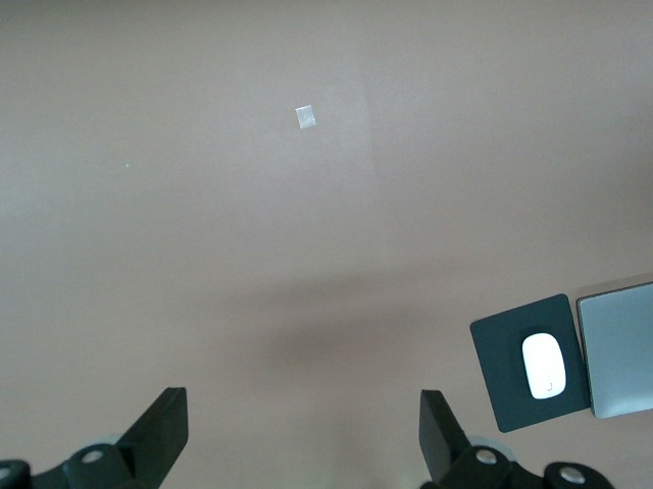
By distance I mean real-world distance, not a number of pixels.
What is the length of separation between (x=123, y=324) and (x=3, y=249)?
218 mm

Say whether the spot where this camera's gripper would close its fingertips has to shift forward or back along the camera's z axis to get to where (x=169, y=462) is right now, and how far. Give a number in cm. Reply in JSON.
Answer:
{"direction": "back", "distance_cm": 2.9}

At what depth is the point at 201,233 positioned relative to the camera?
612mm

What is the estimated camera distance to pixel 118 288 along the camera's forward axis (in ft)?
2.05

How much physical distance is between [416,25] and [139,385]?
707 millimetres

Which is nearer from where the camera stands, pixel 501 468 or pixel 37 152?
pixel 501 468

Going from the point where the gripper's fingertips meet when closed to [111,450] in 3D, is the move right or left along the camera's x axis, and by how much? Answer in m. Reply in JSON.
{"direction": "left", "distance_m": 0.049}

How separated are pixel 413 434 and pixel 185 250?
48.2cm

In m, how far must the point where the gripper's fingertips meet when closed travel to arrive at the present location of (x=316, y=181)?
0.46

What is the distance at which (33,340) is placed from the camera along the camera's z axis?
639 millimetres

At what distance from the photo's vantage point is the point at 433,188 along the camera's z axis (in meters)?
0.60

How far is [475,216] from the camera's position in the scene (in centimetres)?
60.4

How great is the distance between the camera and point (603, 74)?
1.873ft

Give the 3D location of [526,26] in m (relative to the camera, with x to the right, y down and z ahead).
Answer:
(0.283, -0.319, 0.561)

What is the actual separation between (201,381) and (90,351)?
18.7cm

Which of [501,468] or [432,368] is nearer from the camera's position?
[501,468]

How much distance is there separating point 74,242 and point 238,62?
375 millimetres

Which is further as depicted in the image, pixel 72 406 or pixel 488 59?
pixel 72 406

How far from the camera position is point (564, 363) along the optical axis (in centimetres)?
63.7

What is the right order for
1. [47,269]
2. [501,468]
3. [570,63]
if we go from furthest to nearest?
1. [47,269]
2. [570,63]
3. [501,468]

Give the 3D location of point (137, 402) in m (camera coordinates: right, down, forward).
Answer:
(-0.321, 0.257, 0.655)

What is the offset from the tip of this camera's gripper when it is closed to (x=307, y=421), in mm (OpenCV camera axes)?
(-27, 226, 495)

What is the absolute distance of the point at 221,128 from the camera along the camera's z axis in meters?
0.59

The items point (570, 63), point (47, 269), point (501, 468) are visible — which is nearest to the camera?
point (501, 468)

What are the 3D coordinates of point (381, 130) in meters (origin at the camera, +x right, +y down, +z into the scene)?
(0.076, -0.176, 0.586)

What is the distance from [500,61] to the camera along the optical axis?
1.867 ft

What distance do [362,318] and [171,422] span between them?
0.51m
